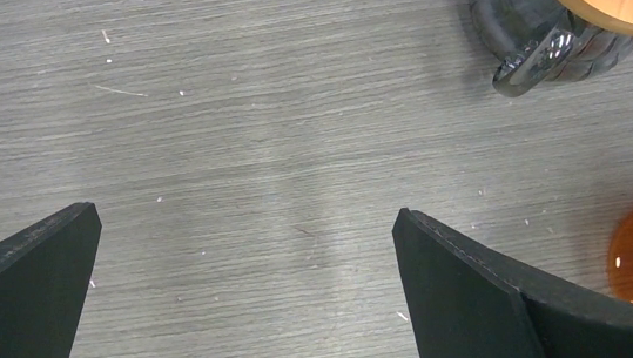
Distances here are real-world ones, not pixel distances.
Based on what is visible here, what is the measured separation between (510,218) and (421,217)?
0.230 metres

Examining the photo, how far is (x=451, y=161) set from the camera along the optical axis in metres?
0.345

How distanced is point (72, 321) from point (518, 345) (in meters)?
0.102

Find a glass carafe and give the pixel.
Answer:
(533, 20)

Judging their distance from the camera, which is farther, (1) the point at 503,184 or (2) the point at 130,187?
(1) the point at 503,184

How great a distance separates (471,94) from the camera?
0.350m

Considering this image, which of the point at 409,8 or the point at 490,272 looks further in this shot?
the point at 409,8

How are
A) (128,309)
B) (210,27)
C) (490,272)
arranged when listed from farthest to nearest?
(210,27), (128,309), (490,272)

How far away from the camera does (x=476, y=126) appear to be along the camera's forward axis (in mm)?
349

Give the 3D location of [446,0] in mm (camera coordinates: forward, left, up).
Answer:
(354, -88, 122)

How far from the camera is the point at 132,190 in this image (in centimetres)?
32.4

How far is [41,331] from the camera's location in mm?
104

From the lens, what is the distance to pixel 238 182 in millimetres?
331

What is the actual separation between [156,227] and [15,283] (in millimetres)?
237

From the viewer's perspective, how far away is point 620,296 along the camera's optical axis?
13.43 inches

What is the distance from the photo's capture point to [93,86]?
0.328 meters

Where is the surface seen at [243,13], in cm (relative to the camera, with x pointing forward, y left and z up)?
(34.1, 5.0, 11.4)

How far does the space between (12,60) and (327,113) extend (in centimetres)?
22.0
